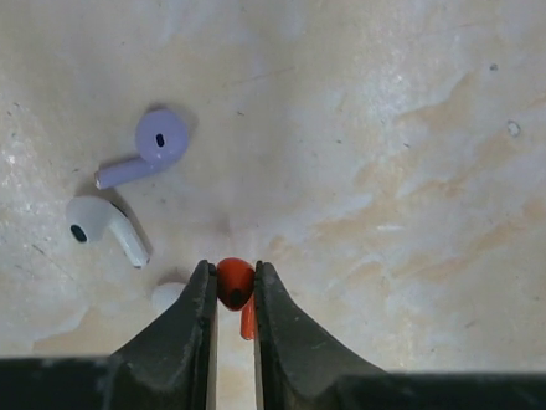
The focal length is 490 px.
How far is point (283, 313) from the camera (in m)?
0.102
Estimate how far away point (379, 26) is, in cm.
14.1
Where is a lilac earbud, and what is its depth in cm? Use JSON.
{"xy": [158, 142], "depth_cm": 14.0}
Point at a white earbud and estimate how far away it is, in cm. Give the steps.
Pixel: (99, 225)
Edges: (67, 209), (142, 242)
Apparent span = √((142 - 67)² + (242 - 209)²) = 82 px
True span ≈ 2.6 cm
Distance from the camera = focal length · true span / apparent span = 490 · 2.6 / 82 = 15.5 cm
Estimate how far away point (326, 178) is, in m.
0.161
